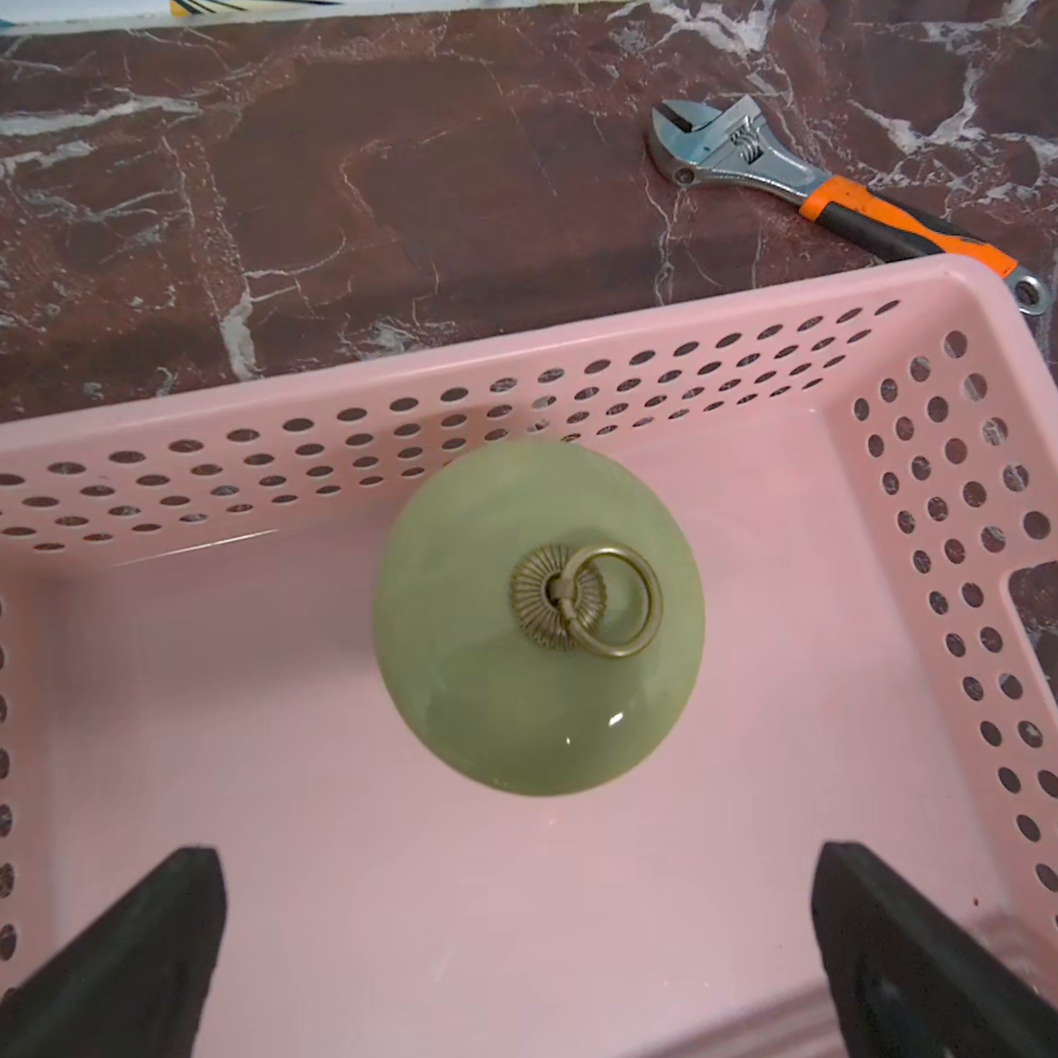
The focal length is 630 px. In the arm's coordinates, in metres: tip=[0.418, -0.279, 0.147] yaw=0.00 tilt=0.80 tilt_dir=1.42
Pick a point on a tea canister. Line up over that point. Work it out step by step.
Tea canister: pixel (537, 617)
Going straight down, the gripper lands at: (460, 798)
Error right in the image ≈ 0.009 m
Error up in the image ≈ 0.041 m
Image right, in the arm's axes = (cos(yaw), sin(yaw)) = (cos(0.00), sin(0.00)) = (1.000, 0.000)
Image up, in the arm's axes = (-sin(yaw), cos(yaw)) = (0.000, 1.000)
Move = error right × image right + error up × image up = 0.009 × (1.000, 0.000) + 0.041 × (0.000, 1.000) = (0.009, 0.041) m
Target = tip + move = (0.418, -0.279) + (0.009, 0.041) = (0.427, -0.238) m
Length of the move = √(0.009² + 0.041²) = 0.042 m
Lined up to begin with (within 0.02 m)? 0.042 ≥ 0.02, so no
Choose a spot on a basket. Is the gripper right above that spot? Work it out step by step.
Basket: pixel (301, 445)
Going straight down, the gripper lands at: (460, 798)
Error right in the image ≈ -0.053 m
Error up in the image ≈ 0.094 m
Image right, in the arm's axes = (cos(yaw), sin(yaw)) = (cos(0.00), sin(0.00)) = (1.000, 0.000)
Image up, in the arm's axes = (-sin(yaw), cos(yaw)) = (0.000, 1.000)
Move = error right × image right + error up × image up = -0.053 × (1.000, 0.000) + 0.094 × (0.000, 1.000) = (-0.053, 0.094) m
Target = tip + move = (0.418, -0.279) + (-0.053, 0.094) = (0.365, -0.185) m
Length of the move = √((-0.053)² + 0.094²) = 0.108 m
Lined up (within 0.02 m)? 0.108 ≥ 0.02, so no
